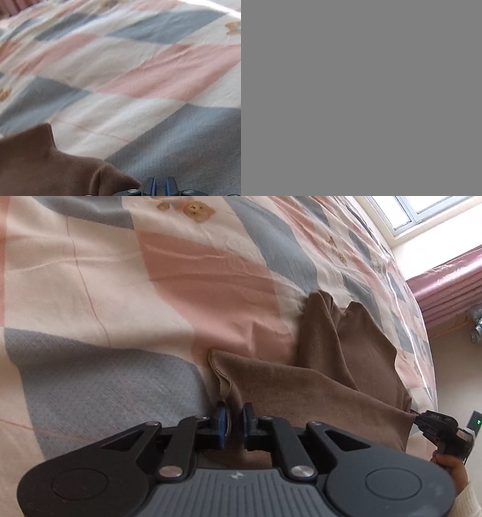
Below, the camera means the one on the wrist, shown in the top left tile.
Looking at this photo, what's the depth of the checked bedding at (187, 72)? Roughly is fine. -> Roughly 24 centimetres
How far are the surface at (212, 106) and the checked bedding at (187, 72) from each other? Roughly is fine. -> Roughly 7 centimetres
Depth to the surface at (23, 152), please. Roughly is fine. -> Roughly 23 centimetres
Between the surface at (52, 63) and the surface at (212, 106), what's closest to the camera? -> The surface at (212, 106)
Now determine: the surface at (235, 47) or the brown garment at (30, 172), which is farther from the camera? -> The surface at (235, 47)
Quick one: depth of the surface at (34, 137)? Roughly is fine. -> Roughly 24 centimetres
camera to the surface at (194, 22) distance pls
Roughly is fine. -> Roughly 33 centimetres
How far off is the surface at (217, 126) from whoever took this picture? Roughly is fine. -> Roughly 17 centimetres
